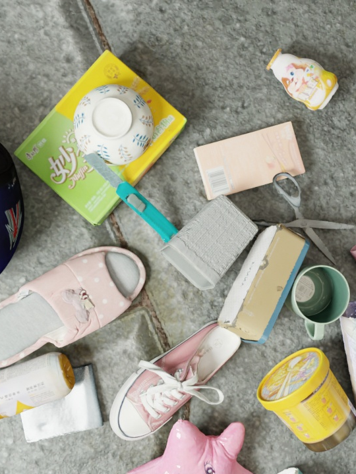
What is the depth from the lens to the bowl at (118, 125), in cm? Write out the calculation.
Edge pixels: (73, 125), (154, 125)
Physical size across the view ≈ 11.2 cm
Apparent size = 154 - 73 = 81 px
Focal length ≈ 600 px
Distance = focal length * physical size / apparent size = 600 * 11.2 / 81 = 83.0 cm
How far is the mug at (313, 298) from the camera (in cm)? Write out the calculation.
Edge pixels: (347, 280), (306, 330)
Physical size across the view ≈ 9.6 cm
Apparent size = sqrt((347 - 306)^2 + (330 - 280)^2) = 65 px
Distance = focal length * physical size / apparent size = 600 * 9.6 / 65 = 88.6 cm
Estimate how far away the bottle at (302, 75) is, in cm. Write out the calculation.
Edge pixels: (271, 58), (331, 99)
Physical size across the view ≈ 11.1 cm
Apparent size = sqrt((331 - 271)^2 + (99 - 58)^2) = 73 px
Distance = focal length * physical size / apparent size = 600 * 11.1 / 73 = 91.2 cm
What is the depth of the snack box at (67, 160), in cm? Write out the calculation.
Edge pixels: (149, 84), (54, 191)
Physical size across the view ≈ 21.2 cm
Apparent size = sqrt((149 - 54)^2 + (191 - 84)^2) = 143 px
Distance = focal length * physical size / apparent size = 600 * 21.2 / 143 = 89.0 cm
